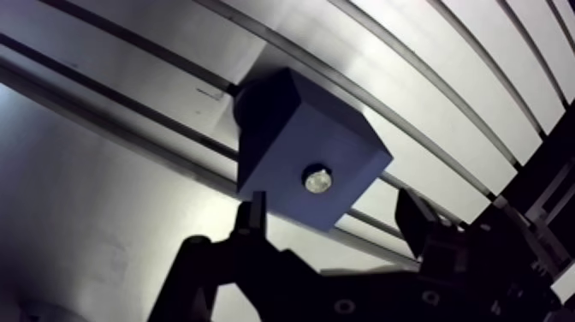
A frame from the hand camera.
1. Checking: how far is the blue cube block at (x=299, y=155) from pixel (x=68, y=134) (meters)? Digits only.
0.196
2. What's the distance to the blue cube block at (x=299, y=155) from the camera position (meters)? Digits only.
0.197
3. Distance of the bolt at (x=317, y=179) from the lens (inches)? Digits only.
8.0
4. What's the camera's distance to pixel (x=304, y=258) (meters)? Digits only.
0.339
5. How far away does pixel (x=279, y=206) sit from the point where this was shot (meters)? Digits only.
0.218
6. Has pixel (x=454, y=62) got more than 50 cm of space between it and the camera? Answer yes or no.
No.
